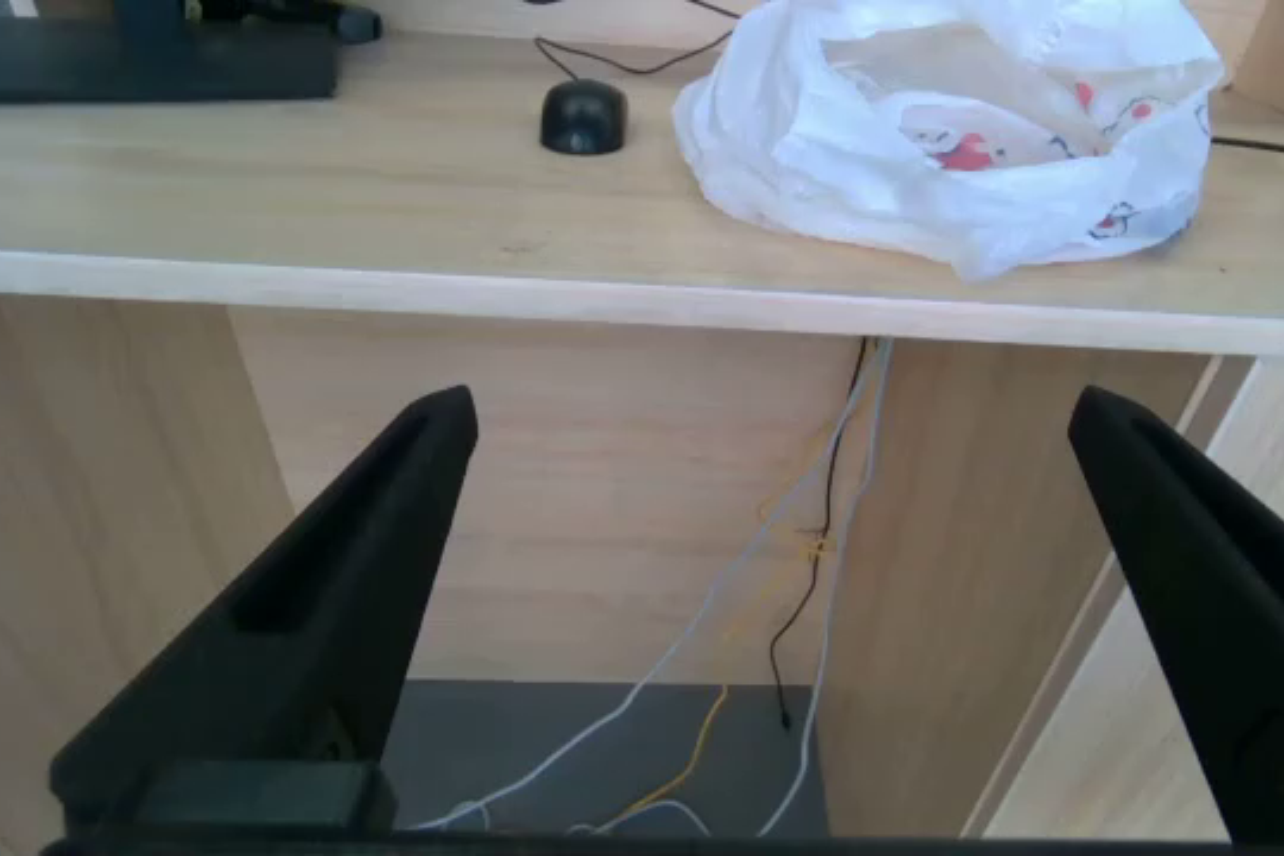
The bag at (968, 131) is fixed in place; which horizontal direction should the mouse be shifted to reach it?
right

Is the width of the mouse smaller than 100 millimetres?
yes

